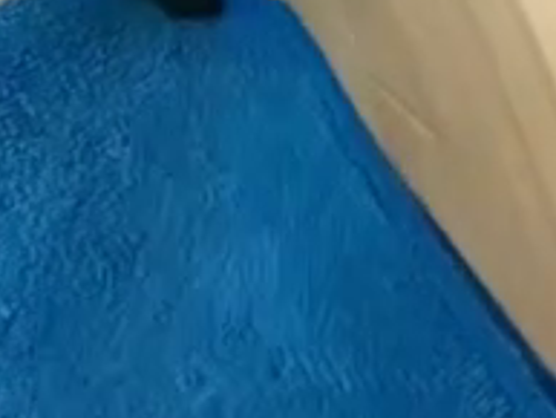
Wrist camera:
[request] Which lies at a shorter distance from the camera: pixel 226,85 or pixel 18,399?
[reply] pixel 18,399
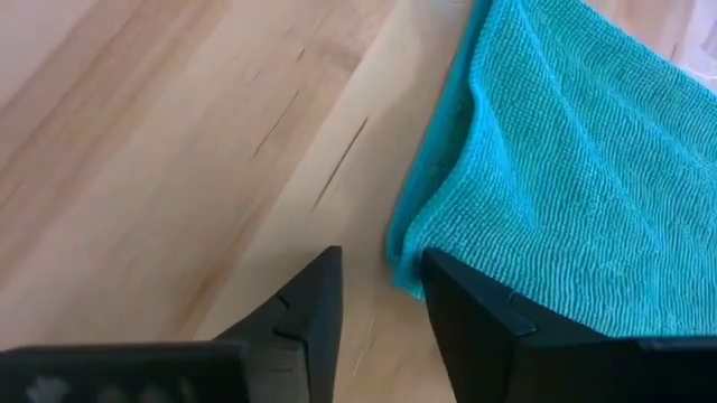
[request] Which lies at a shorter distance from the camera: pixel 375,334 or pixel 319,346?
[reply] pixel 319,346
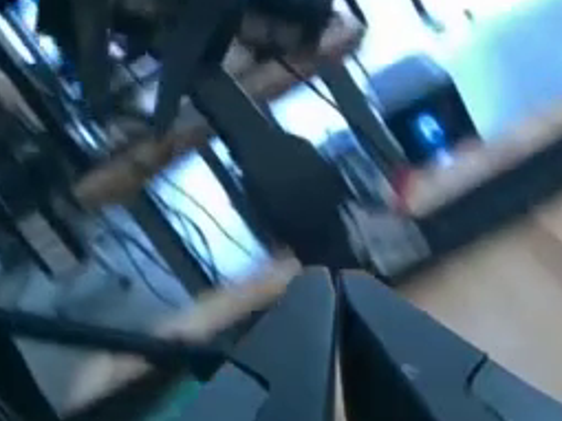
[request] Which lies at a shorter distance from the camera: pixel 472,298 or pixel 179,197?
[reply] pixel 472,298
